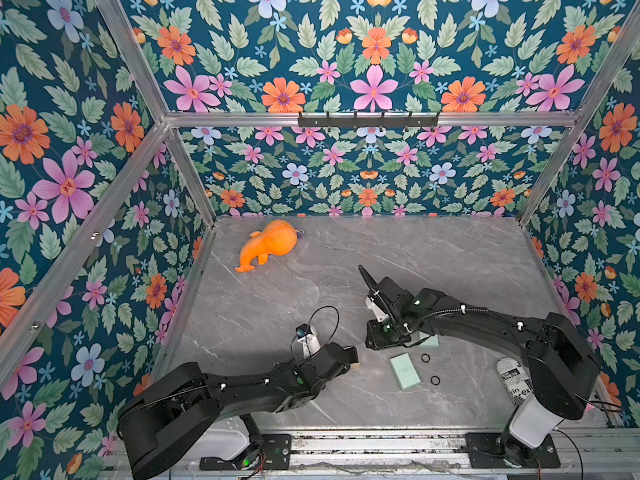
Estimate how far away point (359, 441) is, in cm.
77.6
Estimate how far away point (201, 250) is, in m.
1.200
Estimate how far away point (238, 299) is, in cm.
101.4
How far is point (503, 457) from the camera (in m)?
0.732
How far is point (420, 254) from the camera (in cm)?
112.9
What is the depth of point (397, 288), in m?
0.690
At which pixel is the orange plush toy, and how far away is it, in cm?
(279, 237), 108.3 cm
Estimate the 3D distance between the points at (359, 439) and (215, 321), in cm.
52.1
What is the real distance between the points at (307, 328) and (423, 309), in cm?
31.5
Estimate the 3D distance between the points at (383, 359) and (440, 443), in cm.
23.3
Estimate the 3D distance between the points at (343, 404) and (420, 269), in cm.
48.3
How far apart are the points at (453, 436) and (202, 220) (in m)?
1.077
